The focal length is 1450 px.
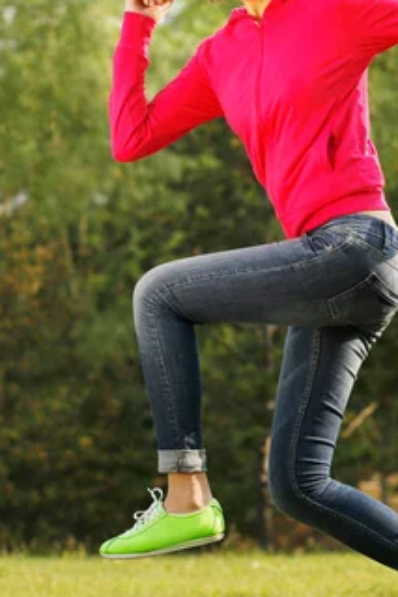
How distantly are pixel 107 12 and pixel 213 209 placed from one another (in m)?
5.13

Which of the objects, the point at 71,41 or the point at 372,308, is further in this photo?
the point at 71,41

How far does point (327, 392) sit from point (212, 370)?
17.1m

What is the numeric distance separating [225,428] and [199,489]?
1775 centimetres

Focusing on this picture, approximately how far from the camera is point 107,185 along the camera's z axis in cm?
2424

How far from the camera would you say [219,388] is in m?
21.6

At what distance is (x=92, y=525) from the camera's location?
2439 cm

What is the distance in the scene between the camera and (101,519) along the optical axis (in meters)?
24.3

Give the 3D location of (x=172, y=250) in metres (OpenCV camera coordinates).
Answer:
(-0.41, -0.76, 22.93)

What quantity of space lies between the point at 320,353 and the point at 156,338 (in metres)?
0.51

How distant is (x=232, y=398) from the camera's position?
71.0 feet

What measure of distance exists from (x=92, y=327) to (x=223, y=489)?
3394mm

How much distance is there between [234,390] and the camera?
21458mm

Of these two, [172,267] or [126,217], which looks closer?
[172,267]

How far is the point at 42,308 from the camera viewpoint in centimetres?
2350

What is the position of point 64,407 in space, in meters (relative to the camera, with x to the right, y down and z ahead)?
(-2.10, 1.70, 22.75)

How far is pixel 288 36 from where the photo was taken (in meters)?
4.43

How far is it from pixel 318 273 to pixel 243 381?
17102mm

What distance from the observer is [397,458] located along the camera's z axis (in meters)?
22.8

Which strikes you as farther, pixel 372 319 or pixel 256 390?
pixel 256 390

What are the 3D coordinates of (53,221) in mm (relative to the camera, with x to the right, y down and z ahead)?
(-2476, -1318, 24602)
